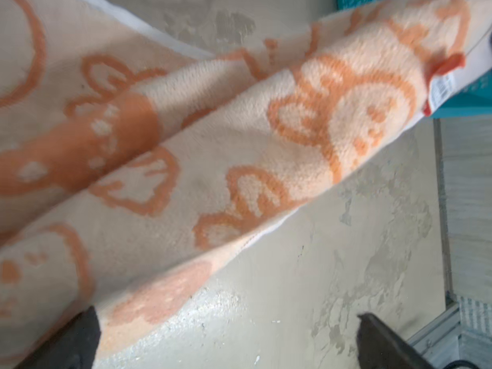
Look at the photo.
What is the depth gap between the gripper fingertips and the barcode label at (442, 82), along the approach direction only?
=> roughly 0.061 metres
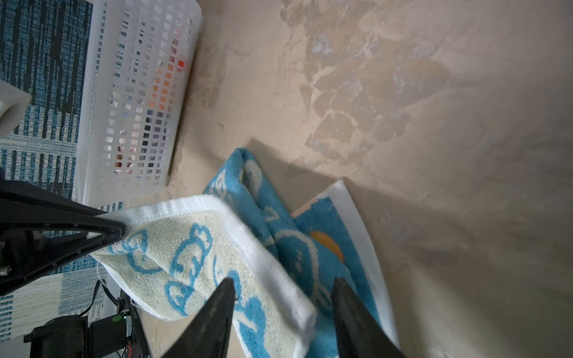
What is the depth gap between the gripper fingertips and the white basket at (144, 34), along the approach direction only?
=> roughly 0.228 metres
